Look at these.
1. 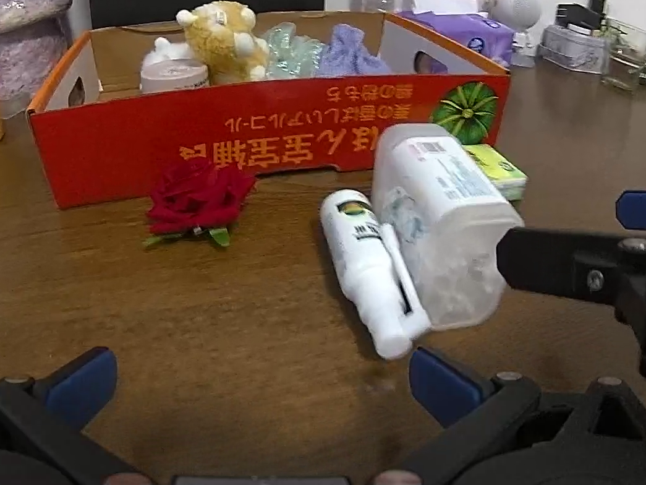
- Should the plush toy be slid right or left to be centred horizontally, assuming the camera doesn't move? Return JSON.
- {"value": "right"}
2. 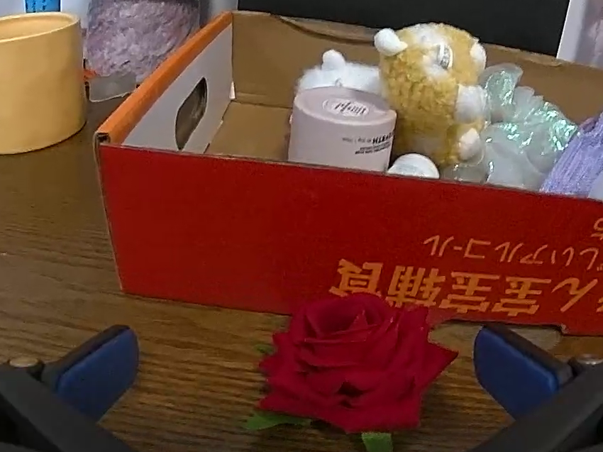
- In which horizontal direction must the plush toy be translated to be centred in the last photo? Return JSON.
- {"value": "left"}
